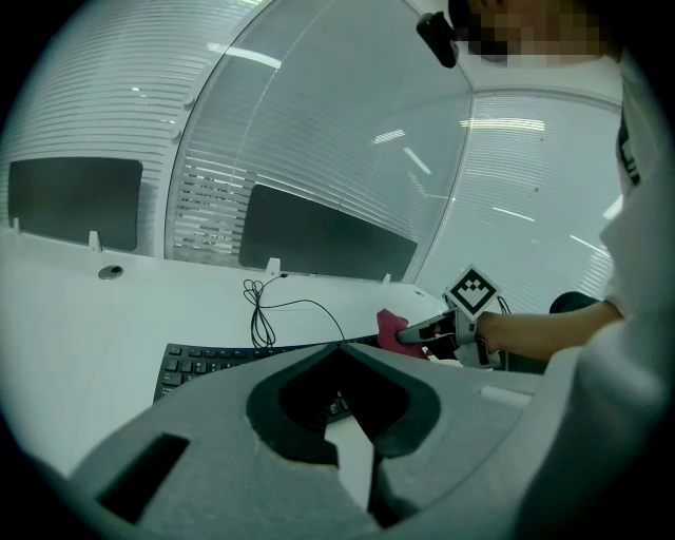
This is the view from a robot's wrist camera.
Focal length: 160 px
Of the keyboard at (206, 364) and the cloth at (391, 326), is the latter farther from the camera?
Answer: Yes.
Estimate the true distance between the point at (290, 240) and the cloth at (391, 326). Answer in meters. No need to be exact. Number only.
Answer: 0.37
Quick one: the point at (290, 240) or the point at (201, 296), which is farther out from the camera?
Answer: point at (290, 240)
